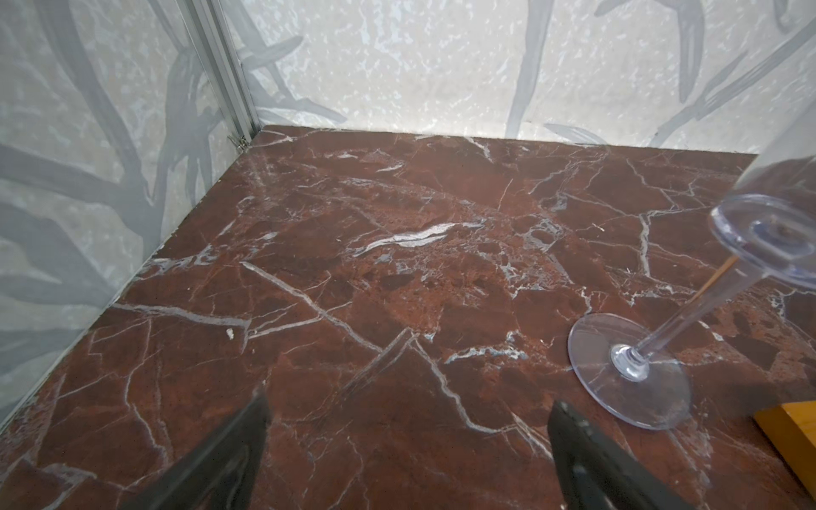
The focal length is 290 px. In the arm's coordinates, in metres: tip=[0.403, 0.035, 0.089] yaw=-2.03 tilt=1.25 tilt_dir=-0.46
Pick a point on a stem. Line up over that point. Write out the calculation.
Stem: at (738, 273)
Spot straight below the gripper: (402, 472)
Offset right in the image ≈ 0.138 m
Offset up in the image ≈ 0.046 m
Image right, in the arm's axes = (cos(yaw), sin(yaw)) = (cos(-2.03), sin(-2.03)) = (-0.443, -0.896)
Image up, in the arm's axes = (-sin(yaw), cos(yaw)) = (0.896, -0.443)
Move = offset right × image right + offset up × image up = 0.138 × (-0.443, -0.896) + 0.046 × (0.896, -0.443) = (-0.020, -0.144) m
Goal = tip + move = (0.403, 0.035) + (-0.020, -0.144) = (0.383, -0.109) m
Length of the move = √((-0.020)² + (-0.144)²) = 0.145 m
Already lined up (within 0.02 m)? 0.145 ≥ 0.02, so no
